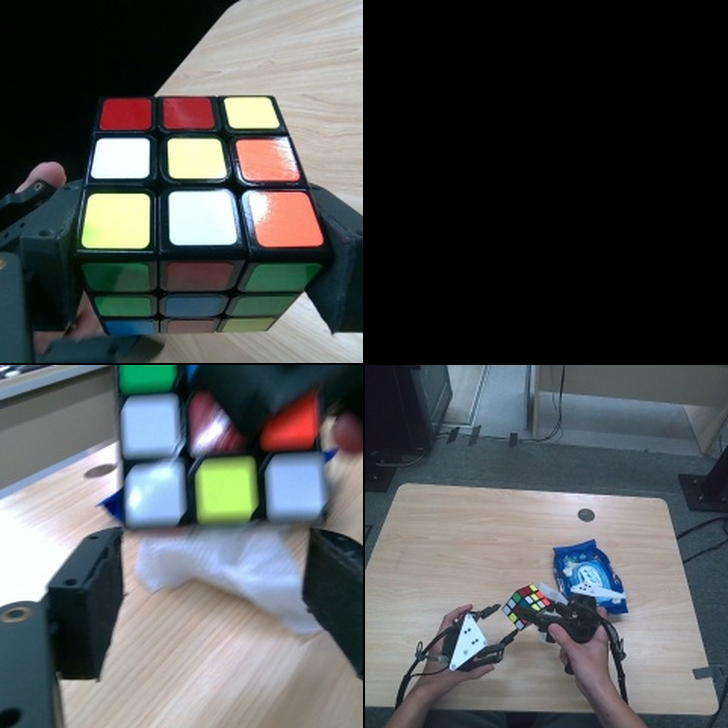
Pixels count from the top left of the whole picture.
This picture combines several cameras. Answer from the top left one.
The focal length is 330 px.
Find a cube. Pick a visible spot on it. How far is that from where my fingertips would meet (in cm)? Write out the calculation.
Where the fingertips would meet: pixel (186, 200), depth ≈ 11.2 cm
Cube: pixel (197, 159), depth ≈ 8.8 cm
Ahead = object depth - fingertip depth = 8.8 - 11.2 = -2.4 cm
Right of the fingertips ≈ 0.1 cm
Down from the fingertips ≈ -1.2 cm
Distance = √(ahead² + right² + down²) = √((-2.4)² + 0.1² + (-1.2)²) = 2.7 cm
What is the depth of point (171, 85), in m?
0.520
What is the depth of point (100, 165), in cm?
8.8
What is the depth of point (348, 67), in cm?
29.0
